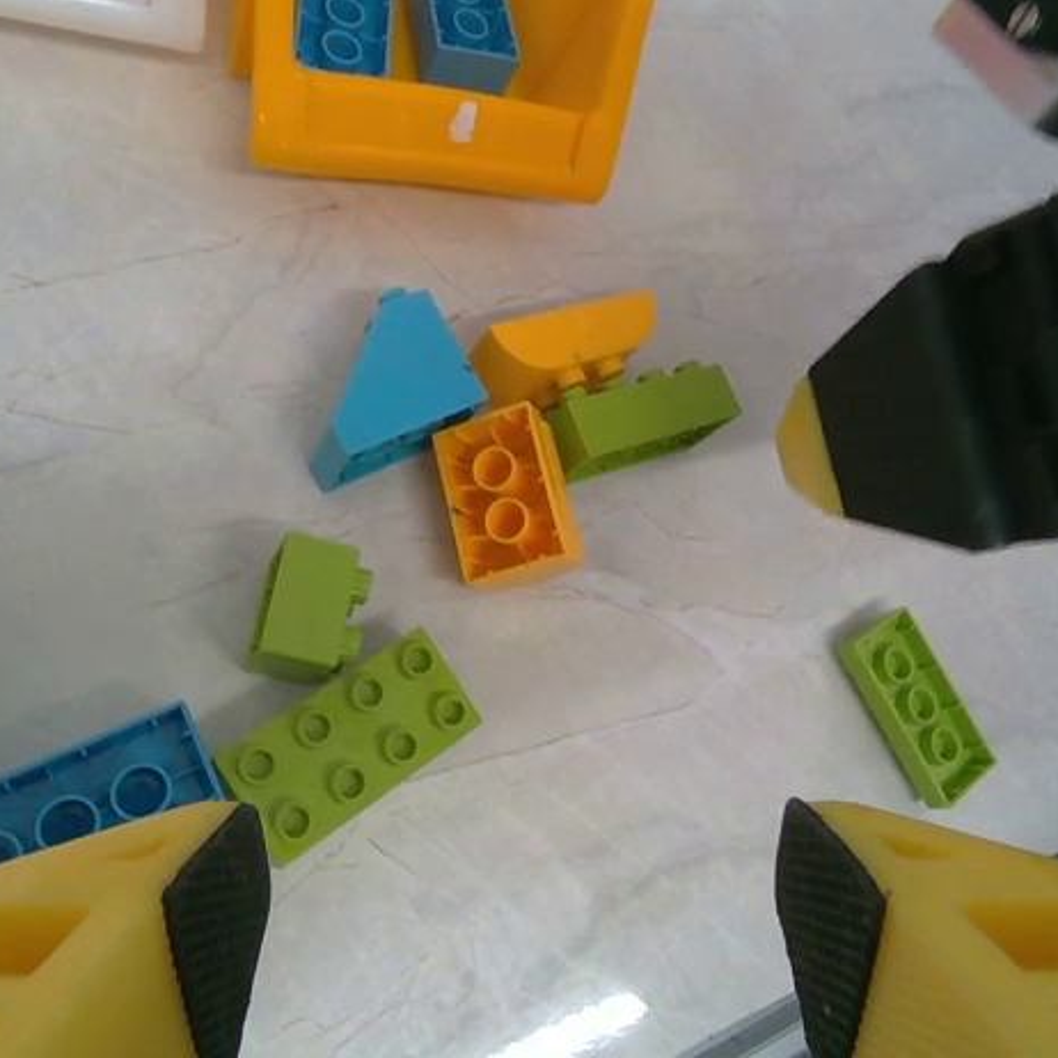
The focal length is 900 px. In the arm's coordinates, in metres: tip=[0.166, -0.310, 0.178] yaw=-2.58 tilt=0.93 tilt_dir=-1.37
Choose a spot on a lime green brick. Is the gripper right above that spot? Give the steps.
Lime green brick: at (333, 754)
Spot straight below the gripper: (254, 871)
Offset right in the picture ≈ 0.013 m
Offset up in the picture ≈ 0.028 m
Picture right, in the arm's axes = (cos(yaw), sin(yaw)) = (cos(-2.58), sin(-2.58)) = (-0.846, -0.533)
Picture up, in the arm's axes = (-sin(yaw), cos(yaw)) = (0.533, -0.846)
Move = offset right × picture right + offset up × picture up = 0.013 × (-0.846, -0.533) + 0.028 × (0.533, -0.846) = (0.004, -0.031) m
Target = tip + move = (0.166, -0.310) + (0.004, -0.031) = (0.170, -0.341) m
Distance to move = √(0.004² + (-0.031)²) = 0.031 m
Lined up (within 0.02 m)? 0.031 ≥ 0.02, so no
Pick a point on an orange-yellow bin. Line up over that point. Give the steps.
Orange-yellow bin: at (541, 140)
Spot straight below the gripper: (254, 871)
Offset right in the picture ≈ 0.060 m
Offset up in the picture ≈ 0.220 m
Picture right, in the arm's axes = (cos(yaw), sin(yaw)) = (cos(-2.58), sin(-2.58)) = (-0.846, -0.533)
Picture up, in the arm's axes = (-sin(yaw), cos(yaw)) = (0.533, -0.846)
Move = offset right × picture right + offset up × picture up = 0.060 × (-0.846, -0.533) + 0.220 × (0.533, -0.846) = (0.067, -0.218) m
Target = tip + move = (0.166, -0.310) + (0.067, -0.218) = (0.233, -0.528) m
Distance to move = √(0.067² + (-0.218)²) = 0.228 m
Lined up already (within 0.02 m)? 0.228 ≥ 0.02, so no
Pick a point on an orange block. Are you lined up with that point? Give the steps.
Orange block: at (516, 532)
Spot straight below the gripper: (254, 871)
Offset right in the picture ≈ 0.061 m
Offset up in the picture ≈ 0.092 m
Picture right, in the arm's axes = (cos(yaw), sin(yaw)) = (cos(-2.58), sin(-2.58)) = (-0.846, -0.533)
Picture up, in the arm's axes = (-sin(yaw), cos(yaw)) = (0.533, -0.846)
Move = offset right × picture right + offset up × picture up = 0.061 × (-0.846, -0.533) + 0.092 × (0.533, -0.846) = (-0.003, -0.110) m
Target = tip + move = (0.166, -0.310) + (-0.003, -0.110) = (0.163, -0.420) m
Distance to move = √((-0.003)² + (-0.110)²) = 0.110 m
Lined up (within 0.02 m)? 0.110 ≥ 0.02, so no
